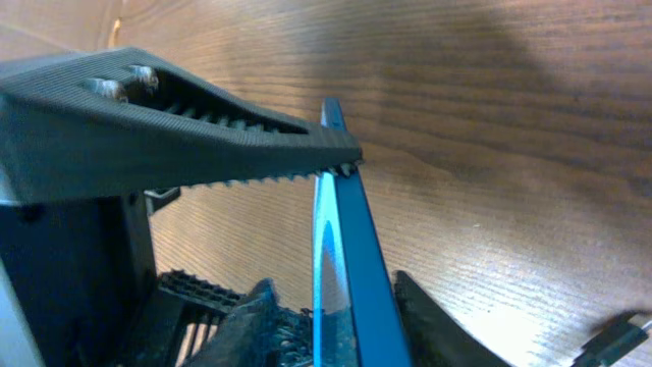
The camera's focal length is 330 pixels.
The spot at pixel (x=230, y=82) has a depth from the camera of 366 millimeters.
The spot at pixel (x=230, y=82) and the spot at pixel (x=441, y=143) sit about 253 millimeters from each other.
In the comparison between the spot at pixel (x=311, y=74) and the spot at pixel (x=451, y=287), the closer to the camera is the spot at pixel (x=451, y=287).
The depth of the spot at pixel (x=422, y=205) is 210 millimeters.
